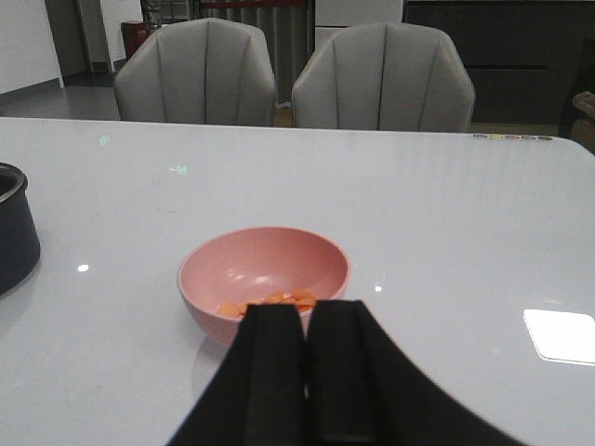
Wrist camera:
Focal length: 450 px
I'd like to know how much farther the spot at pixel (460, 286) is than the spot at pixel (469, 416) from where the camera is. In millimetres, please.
358 millimetres
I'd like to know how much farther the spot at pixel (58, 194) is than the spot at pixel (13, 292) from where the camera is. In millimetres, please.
202 millimetres
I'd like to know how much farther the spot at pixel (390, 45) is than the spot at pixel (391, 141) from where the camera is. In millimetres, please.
434 millimetres
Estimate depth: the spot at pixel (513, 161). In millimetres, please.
727 millimetres
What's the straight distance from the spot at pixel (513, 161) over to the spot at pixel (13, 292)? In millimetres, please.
693 millimetres
